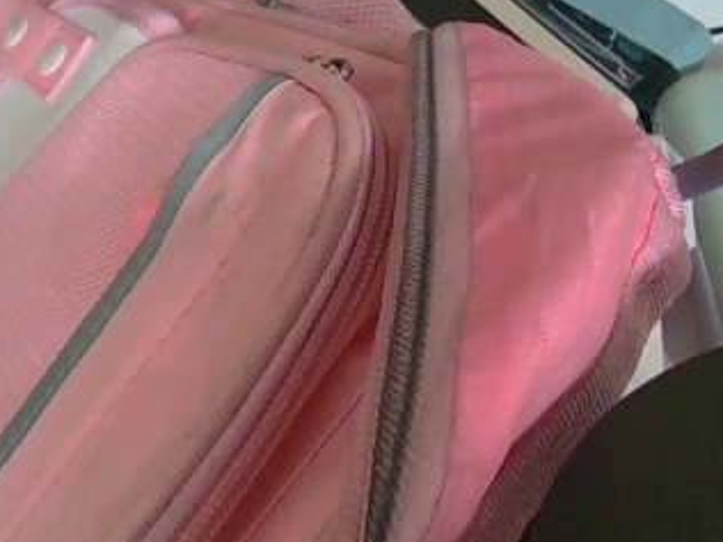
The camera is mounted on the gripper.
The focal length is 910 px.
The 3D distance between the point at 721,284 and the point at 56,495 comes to 9 inches.
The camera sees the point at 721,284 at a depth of 12 inches.
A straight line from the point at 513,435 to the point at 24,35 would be 11 inches long.
